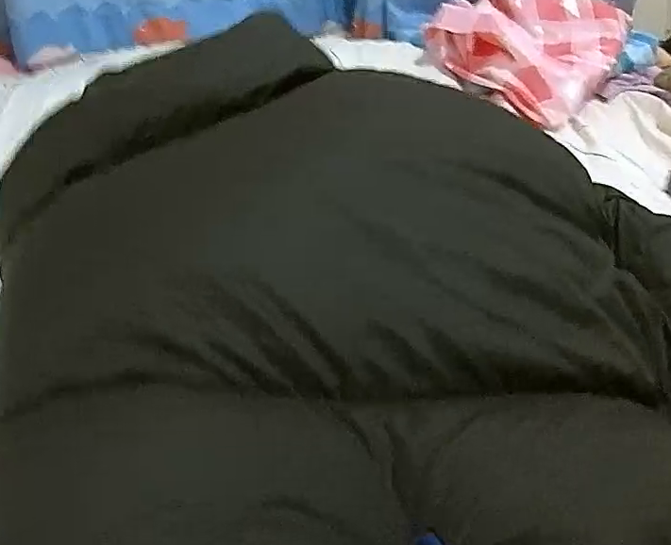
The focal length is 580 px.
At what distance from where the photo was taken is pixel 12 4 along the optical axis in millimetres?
834

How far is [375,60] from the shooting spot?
0.893 m

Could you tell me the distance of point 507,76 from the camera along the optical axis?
0.811m

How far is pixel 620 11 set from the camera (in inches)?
37.23

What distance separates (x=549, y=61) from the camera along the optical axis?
32.86 inches

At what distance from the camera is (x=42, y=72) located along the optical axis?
34.56 inches

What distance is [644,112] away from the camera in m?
0.857
